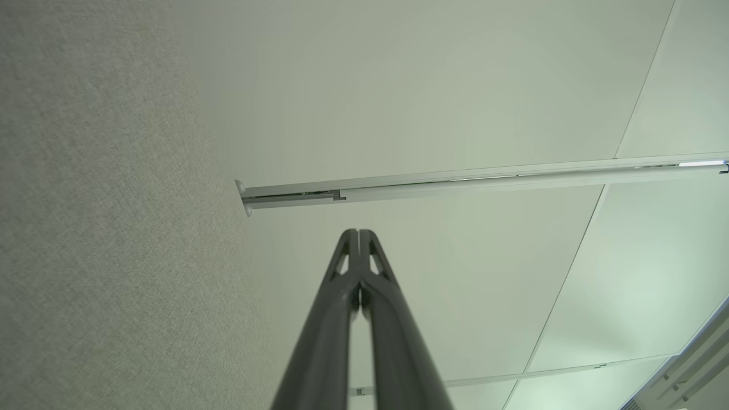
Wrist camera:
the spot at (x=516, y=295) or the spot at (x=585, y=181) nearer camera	The spot at (x=585, y=181)
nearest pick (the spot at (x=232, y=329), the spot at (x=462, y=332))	The spot at (x=232, y=329)
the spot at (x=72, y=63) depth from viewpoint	0.15 meters
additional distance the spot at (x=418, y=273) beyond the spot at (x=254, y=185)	0.21 meters
